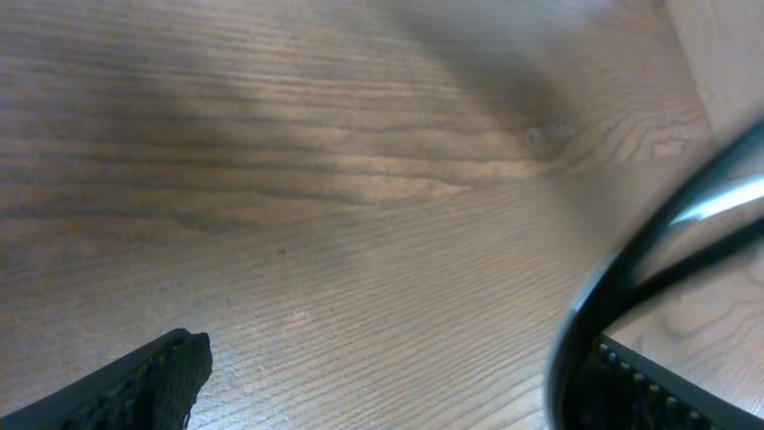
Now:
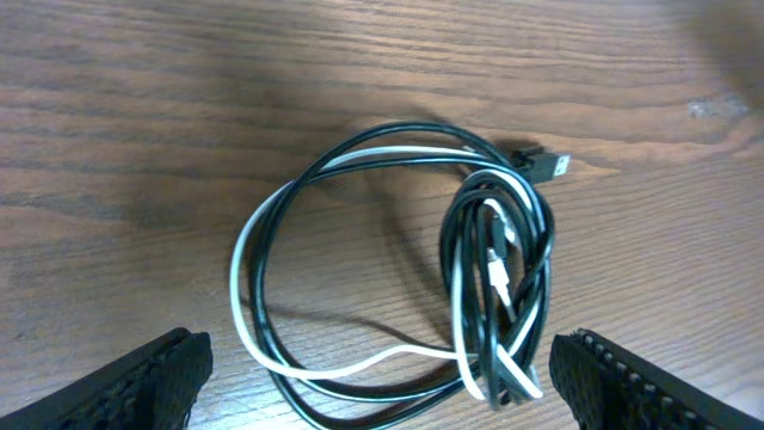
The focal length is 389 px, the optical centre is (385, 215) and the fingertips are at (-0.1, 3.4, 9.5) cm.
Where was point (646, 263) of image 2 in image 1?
[498, 266]
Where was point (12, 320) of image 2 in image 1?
out of view
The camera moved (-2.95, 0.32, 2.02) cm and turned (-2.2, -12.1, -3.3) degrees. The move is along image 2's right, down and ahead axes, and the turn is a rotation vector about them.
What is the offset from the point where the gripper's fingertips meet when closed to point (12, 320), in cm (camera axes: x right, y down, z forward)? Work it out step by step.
Same point in image 1: out of view, so can't triangulate
Estimated depth: about 13.9 cm
Right of the camera: about -13.5 cm
Down from the camera: about 3.8 cm
From the fingertips = (right, down, depth) - fingertips = (-13.5, 3.8, 13.9) - (-0.1, 3.4, 9.5) = (-13.4, 0.4, 4.4) cm
Between the fingers? no
